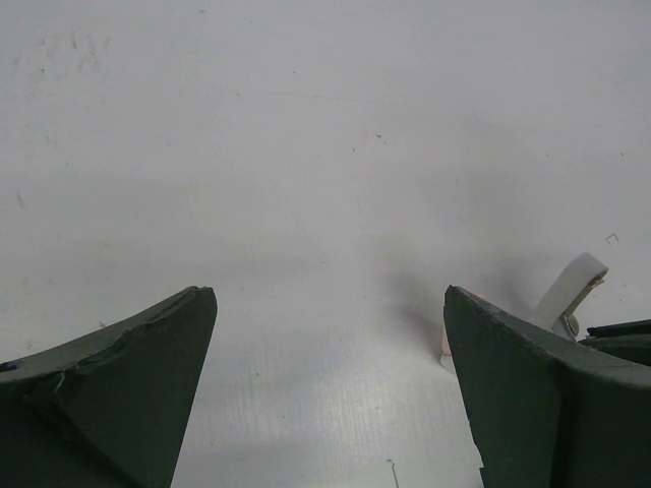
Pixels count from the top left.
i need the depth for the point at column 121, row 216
approx. 24 centimeters

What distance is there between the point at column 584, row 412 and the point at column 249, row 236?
approx. 22 centimeters

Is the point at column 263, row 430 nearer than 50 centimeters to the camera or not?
yes

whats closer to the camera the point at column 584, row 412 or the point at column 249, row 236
the point at column 584, row 412

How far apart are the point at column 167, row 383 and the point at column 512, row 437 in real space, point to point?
approx. 9 centimeters

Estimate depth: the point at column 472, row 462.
approx. 24 centimeters

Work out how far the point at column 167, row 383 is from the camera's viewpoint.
approx. 11 centimeters

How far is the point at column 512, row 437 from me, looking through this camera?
approx. 9 centimeters

